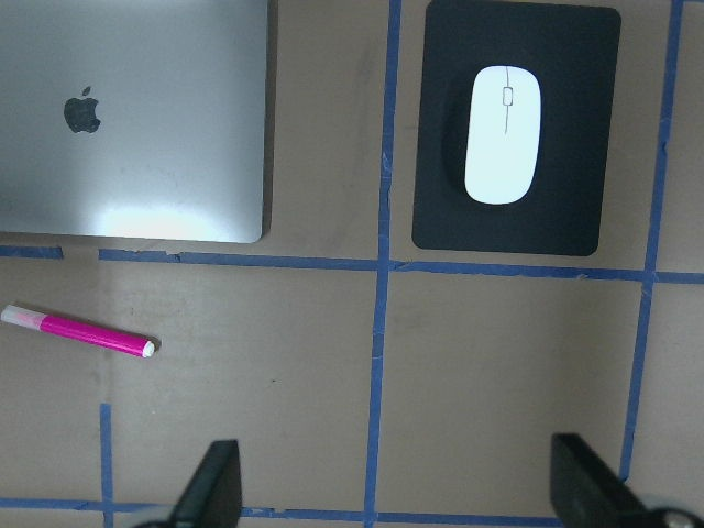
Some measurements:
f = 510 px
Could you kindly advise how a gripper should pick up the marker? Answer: Close the jaws gently across the middle of its barrel, at right angles to its length, so that it doesn't roll away.
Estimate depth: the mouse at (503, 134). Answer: approximately 41.6 centimeters
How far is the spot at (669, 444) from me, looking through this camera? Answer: approximately 47.9 centimeters
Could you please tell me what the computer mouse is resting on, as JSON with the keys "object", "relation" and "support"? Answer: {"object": "computer mouse", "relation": "on", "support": "black mouse pad"}
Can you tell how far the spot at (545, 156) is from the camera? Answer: approximately 44.3 centimeters
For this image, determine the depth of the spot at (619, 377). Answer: approximately 46.9 centimeters
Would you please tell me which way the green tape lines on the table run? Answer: The tape lines are actually blue, and they run both across and up and down the image, forming a grid.
